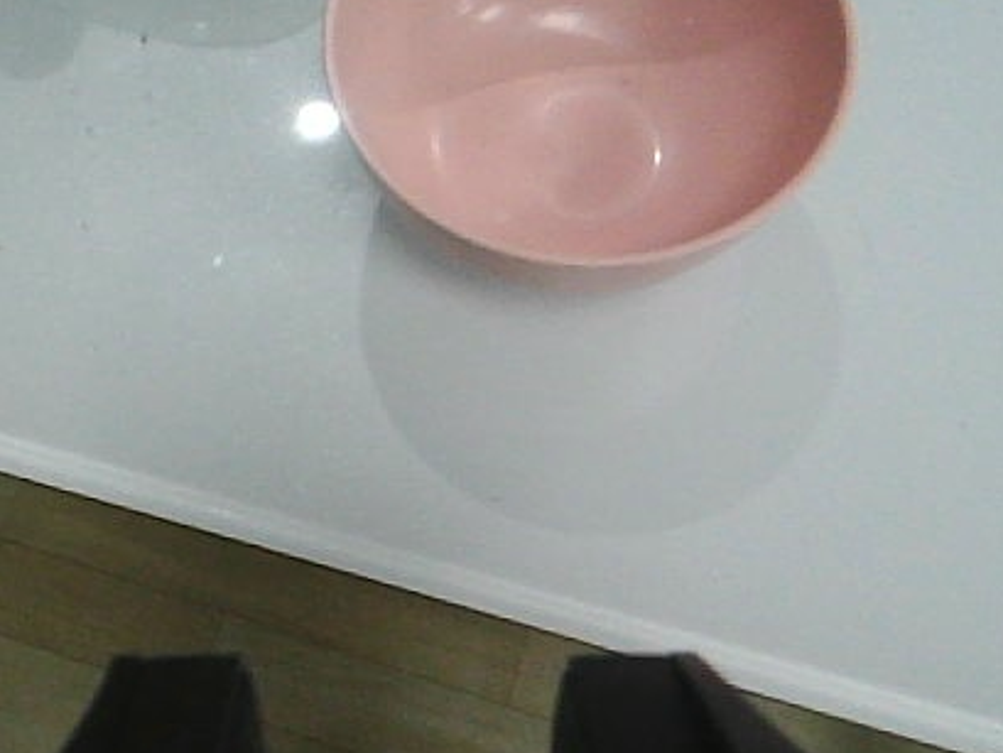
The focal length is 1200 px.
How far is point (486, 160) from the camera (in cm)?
35.6
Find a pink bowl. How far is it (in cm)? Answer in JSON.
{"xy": [592, 55], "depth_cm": 36.7}
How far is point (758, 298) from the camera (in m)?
0.348
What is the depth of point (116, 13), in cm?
38.9
